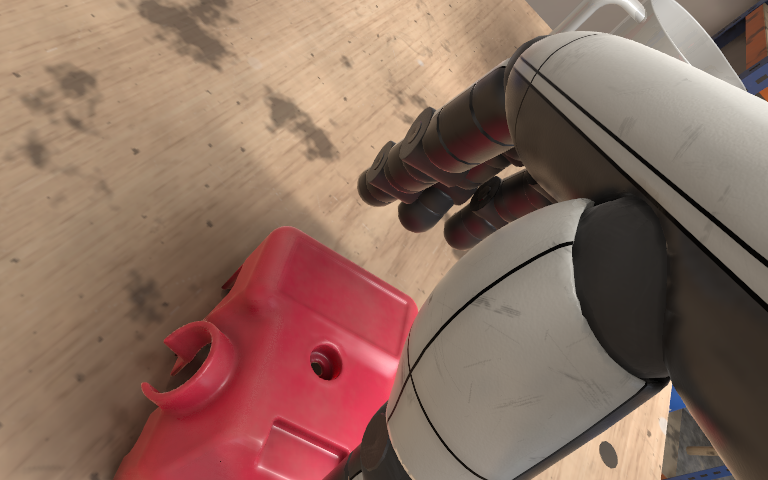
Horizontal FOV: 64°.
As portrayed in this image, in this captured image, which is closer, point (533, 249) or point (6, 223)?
point (533, 249)

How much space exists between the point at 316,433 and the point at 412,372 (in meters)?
0.122

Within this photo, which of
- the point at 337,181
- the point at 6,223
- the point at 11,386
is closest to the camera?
the point at 11,386

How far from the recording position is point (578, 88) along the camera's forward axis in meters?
0.128

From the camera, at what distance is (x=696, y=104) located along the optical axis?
104mm

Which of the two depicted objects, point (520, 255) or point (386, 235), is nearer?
point (520, 255)

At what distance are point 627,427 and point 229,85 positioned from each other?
0.373 m

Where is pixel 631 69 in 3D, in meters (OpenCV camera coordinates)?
(0.049, -0.034, 0.122)

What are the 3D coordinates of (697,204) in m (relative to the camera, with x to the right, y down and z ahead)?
(0.046, -0.005, 0.091)

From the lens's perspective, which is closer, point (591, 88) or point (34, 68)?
point (591, 88)

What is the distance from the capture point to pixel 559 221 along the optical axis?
0.348ft

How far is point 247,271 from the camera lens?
267mm

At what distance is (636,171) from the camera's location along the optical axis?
0.104m

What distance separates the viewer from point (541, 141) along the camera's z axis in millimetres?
136

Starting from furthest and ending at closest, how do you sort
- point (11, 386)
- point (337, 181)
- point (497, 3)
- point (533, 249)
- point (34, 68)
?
1. point (497, 3)
2. point (337, 181)
3. point (34, 68)
4. point (11, 386)
5. point (533, 249)

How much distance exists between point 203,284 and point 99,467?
97 mm

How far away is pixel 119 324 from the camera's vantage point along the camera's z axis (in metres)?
0.276

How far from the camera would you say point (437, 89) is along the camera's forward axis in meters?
0.531

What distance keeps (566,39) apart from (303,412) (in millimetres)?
159

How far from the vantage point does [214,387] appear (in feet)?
0.735

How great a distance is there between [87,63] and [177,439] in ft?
0.730

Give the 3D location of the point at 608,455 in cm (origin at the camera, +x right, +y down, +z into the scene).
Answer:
(15.7, 15.1, 42.9)

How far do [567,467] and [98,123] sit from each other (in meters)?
0.350
